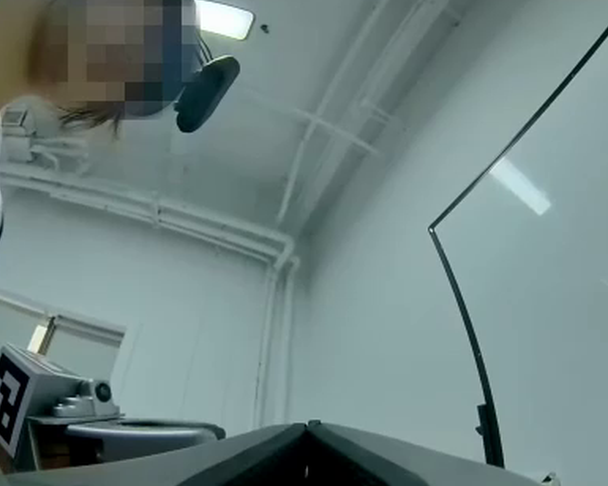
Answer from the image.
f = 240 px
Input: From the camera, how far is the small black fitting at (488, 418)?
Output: Around 0.30 m
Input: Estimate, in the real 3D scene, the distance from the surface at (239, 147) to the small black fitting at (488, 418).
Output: Around 2.37 m
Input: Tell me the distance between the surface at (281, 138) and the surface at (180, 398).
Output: Around 2.13 m
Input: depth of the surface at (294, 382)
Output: Around 1.53 m
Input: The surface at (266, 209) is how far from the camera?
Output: Around 2.46 m
